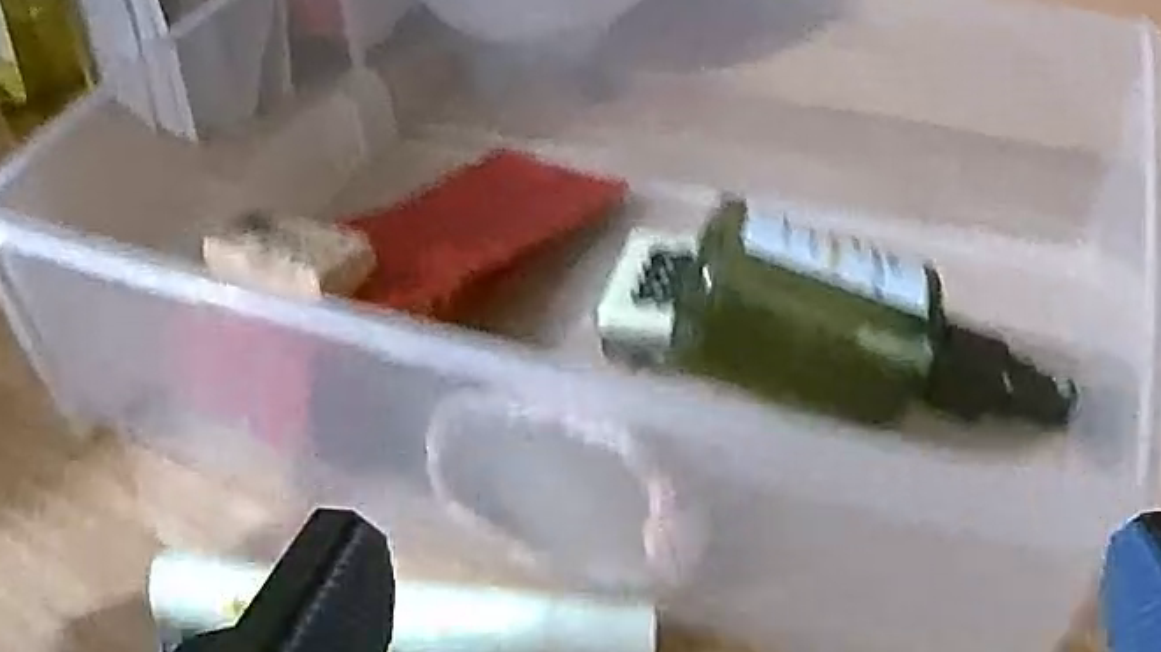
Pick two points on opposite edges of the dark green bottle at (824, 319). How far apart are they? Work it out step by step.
True span ~ 11.6 cm
Edges: (625, 262), (1072, 390)
Span in pixels = sqrt((1072 - 625)**2 + (390 - 262)**2) = 465 px
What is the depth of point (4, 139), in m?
0.371
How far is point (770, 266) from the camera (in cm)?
22.3
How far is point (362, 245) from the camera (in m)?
0.257
